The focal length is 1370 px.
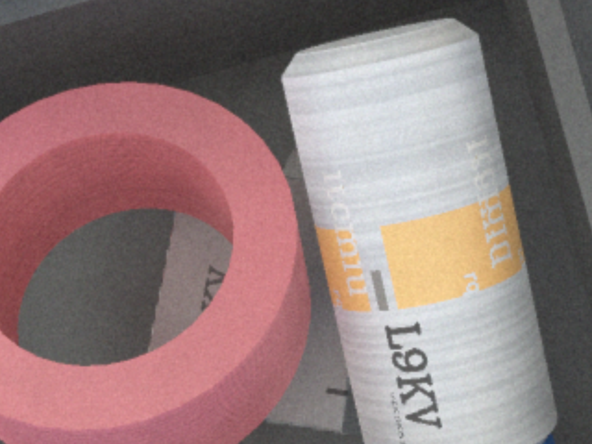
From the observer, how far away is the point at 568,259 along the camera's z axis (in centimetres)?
49.8

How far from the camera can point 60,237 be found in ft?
1.501

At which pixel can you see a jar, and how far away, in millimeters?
(426, 272), 392 millimeters

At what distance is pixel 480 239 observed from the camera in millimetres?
394

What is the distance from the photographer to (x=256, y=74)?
0.525 metres
